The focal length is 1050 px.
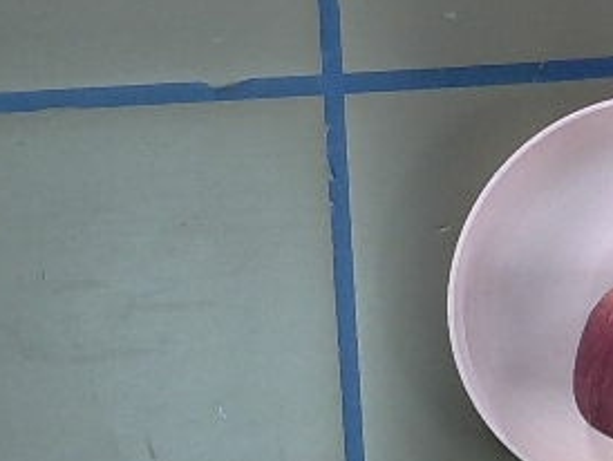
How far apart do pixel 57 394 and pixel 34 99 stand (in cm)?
14.8

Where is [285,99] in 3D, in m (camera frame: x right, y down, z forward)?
(-0.010, -0.063, 0.514)

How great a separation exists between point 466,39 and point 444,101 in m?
0.031

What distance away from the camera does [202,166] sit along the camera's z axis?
0.520 metres

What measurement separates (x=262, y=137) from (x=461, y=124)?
9.7cm

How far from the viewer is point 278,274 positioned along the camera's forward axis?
52.4cm

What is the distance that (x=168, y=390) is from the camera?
0.535m

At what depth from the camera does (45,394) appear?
0.541m

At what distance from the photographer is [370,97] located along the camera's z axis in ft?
1.673

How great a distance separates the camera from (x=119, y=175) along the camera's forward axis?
1.721 feet

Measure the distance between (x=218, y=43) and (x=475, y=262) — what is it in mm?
162

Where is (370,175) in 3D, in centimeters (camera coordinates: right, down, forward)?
(3.1, -2.7, 51.4)

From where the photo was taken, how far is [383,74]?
1.667 ft

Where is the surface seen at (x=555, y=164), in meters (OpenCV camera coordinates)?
(0.118, -0.031, 0.492)

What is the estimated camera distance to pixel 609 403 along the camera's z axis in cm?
45.0

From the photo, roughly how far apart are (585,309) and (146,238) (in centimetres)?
22.0

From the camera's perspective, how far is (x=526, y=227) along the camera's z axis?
50.3cm

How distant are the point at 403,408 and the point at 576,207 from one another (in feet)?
0.436
